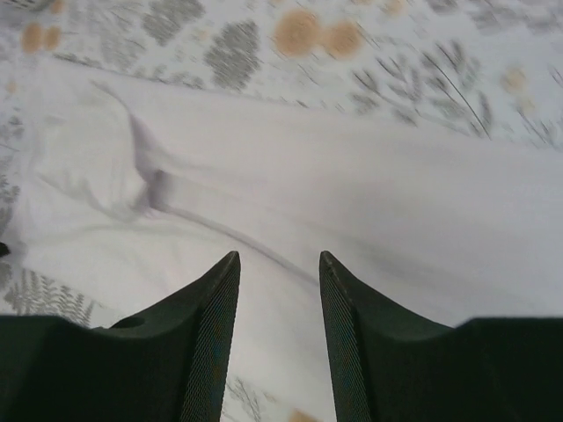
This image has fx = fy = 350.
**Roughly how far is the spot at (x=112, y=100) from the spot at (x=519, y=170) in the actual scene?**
36.9 centimetres.

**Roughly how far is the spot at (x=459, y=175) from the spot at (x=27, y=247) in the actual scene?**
46.1 centimetres.

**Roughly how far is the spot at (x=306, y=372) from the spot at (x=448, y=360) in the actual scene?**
24.5 centimetres.

